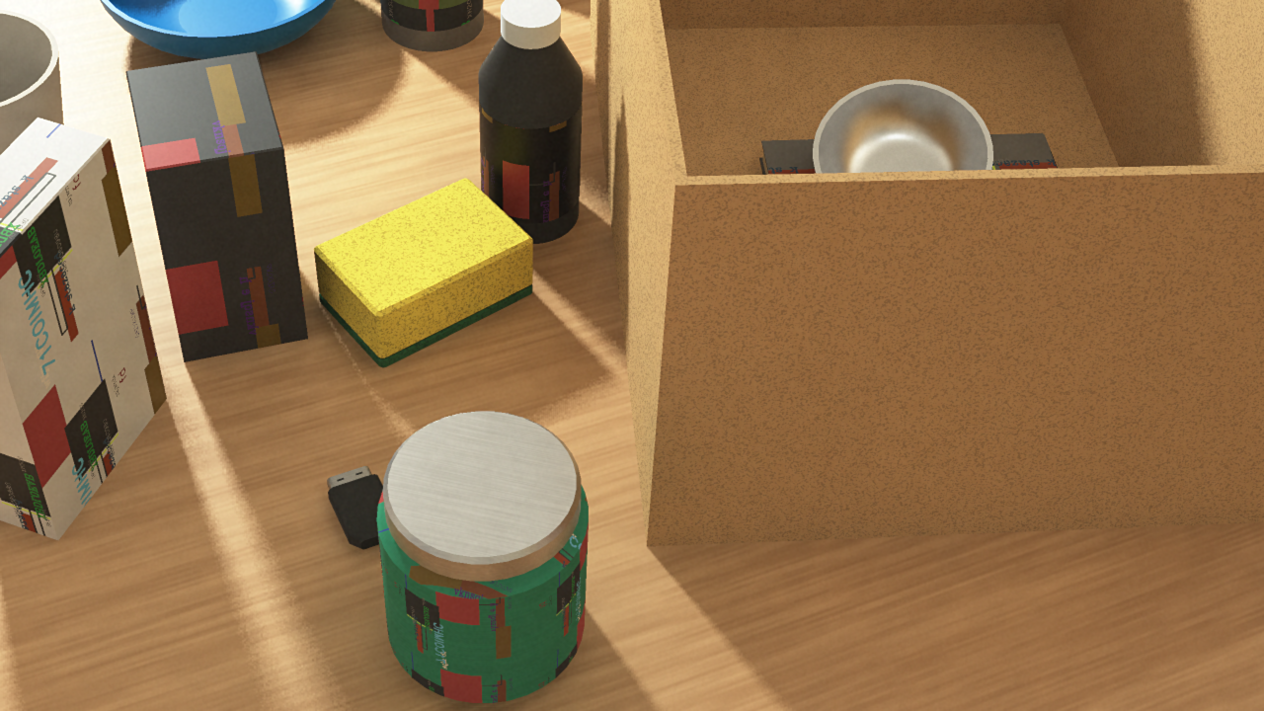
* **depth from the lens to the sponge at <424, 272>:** 0.886 metres
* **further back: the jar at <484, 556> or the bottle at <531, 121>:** The bottle
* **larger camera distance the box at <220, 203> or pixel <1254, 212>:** The box at <220, 203>
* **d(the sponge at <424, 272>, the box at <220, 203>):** 0.110 metres
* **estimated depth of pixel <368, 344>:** 0.891 metres
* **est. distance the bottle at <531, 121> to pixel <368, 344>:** 0.139 metres
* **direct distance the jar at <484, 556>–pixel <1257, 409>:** 0.352 metres
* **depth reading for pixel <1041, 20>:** 1.114 metres
